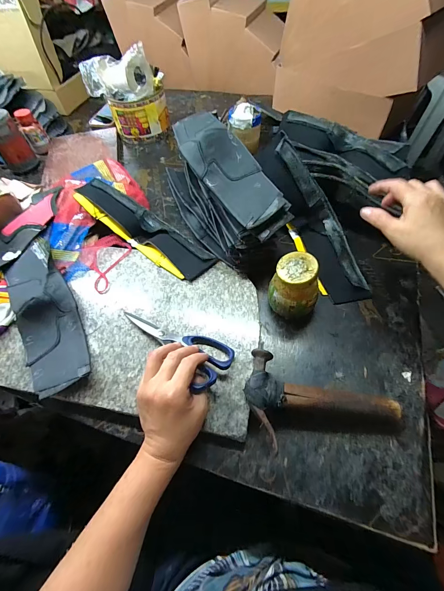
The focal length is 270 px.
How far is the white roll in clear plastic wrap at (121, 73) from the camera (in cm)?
66.4
